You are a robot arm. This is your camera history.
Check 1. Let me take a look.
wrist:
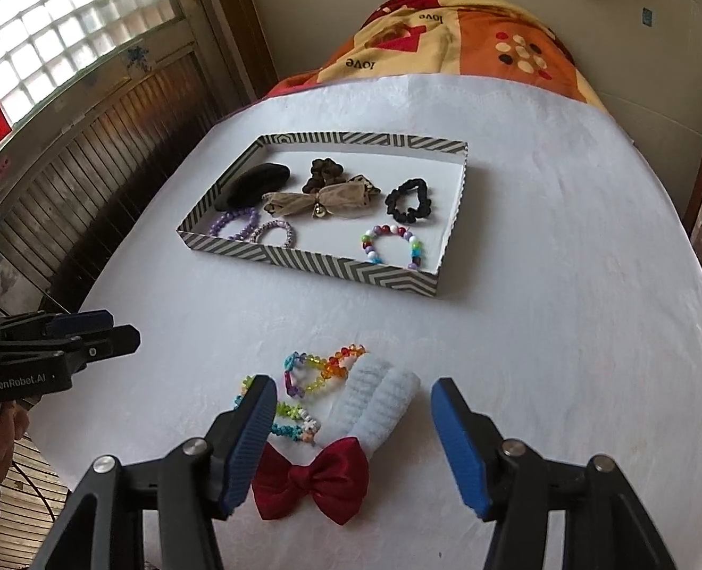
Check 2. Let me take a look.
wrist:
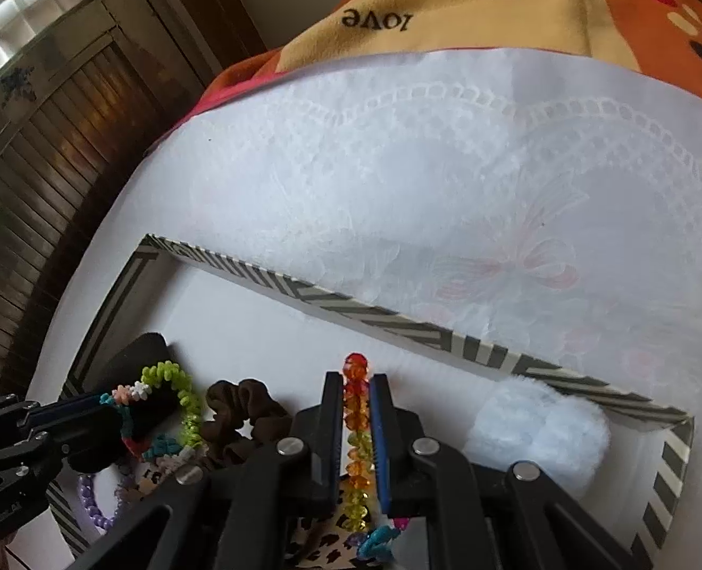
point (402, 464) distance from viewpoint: 7.0 cm
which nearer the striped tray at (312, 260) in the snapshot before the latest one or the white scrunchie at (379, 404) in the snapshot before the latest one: the white scrunchie
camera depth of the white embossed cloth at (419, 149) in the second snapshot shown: 15.2 cm
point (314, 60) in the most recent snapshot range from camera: 20.1 cm
